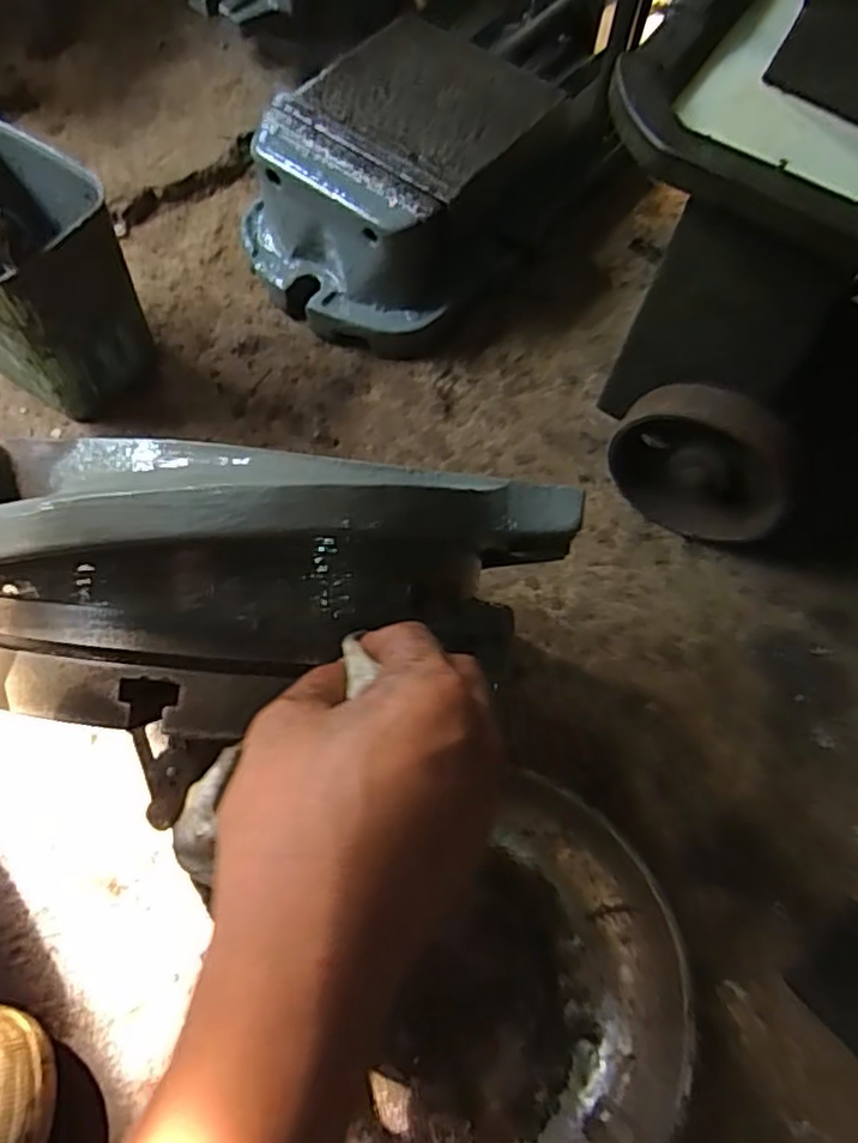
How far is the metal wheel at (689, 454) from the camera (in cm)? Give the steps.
Edges: (607, 462), (794, 462)
Physical size: about 13.3 cm
Apparent size = 794 - 607 = 187 px
Focal length: about 730 px
Distance = focal length * physical size / apparent size = 730 * 13.3 / 187 = 51.9 cm
